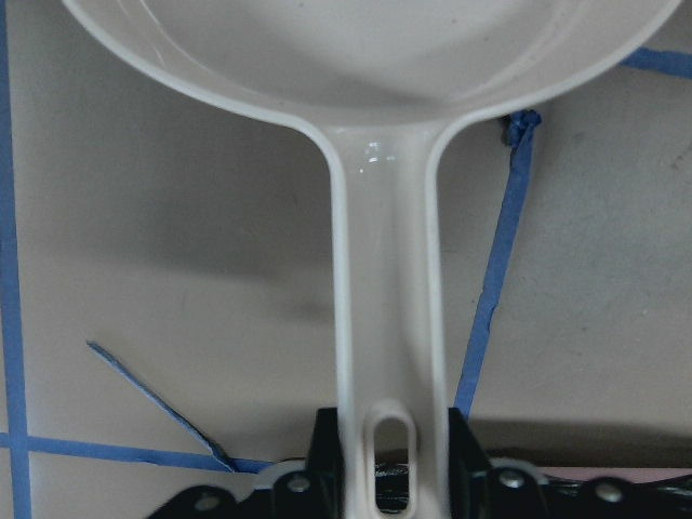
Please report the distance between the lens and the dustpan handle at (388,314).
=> 5.9 inches.
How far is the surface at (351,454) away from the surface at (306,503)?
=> 1.5 inches.
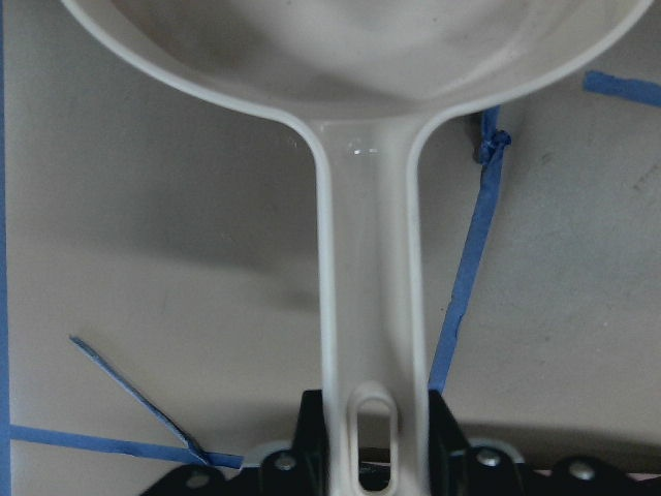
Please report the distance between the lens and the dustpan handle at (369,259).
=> 6.0 inches.
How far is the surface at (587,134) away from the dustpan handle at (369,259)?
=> 5.8 inches.
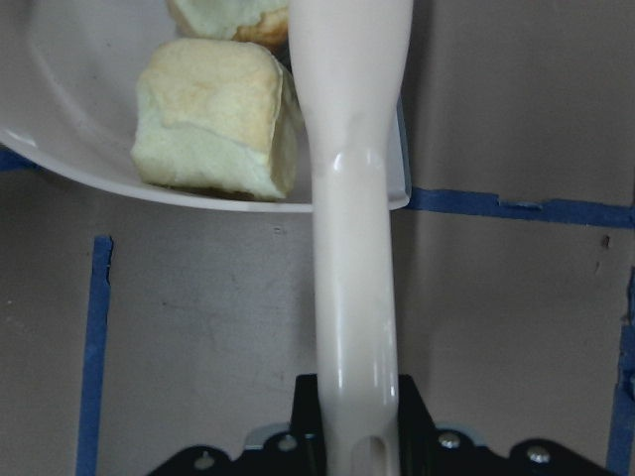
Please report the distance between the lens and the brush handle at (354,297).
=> 5.4 inches.
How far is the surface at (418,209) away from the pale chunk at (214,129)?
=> 3.7 inches.
